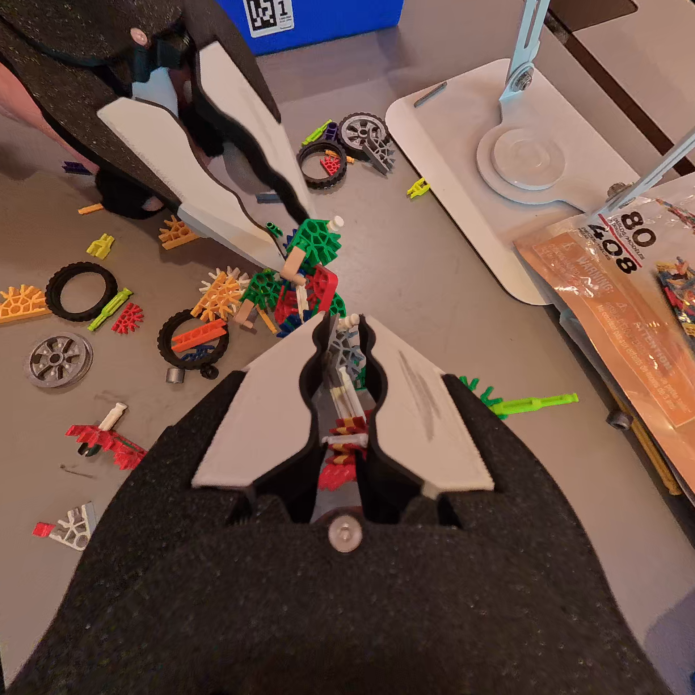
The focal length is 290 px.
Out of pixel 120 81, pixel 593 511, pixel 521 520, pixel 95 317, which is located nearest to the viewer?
pixel 521 520

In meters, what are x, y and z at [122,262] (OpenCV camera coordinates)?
(-0.170, -0.064, 0.220)

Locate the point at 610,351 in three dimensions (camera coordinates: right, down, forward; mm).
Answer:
(175, 3, 194)

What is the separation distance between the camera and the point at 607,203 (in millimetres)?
224

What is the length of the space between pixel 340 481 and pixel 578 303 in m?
0.202

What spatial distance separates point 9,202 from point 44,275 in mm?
75

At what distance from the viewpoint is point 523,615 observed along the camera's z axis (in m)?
0.043

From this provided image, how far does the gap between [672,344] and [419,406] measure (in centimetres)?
23.5

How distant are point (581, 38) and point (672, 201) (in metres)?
0.207

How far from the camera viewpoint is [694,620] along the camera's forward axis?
0.172 meters

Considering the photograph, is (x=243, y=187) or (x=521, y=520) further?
(x=243, y=187)

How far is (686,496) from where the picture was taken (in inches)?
7.48

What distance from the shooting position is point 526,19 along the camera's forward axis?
0.210m

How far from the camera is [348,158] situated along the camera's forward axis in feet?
0.817

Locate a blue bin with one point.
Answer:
(312, 19)

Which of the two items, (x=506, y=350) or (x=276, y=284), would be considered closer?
(x=276, y=284)

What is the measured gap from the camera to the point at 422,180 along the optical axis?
0.797 feet

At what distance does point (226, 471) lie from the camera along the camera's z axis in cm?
6.6
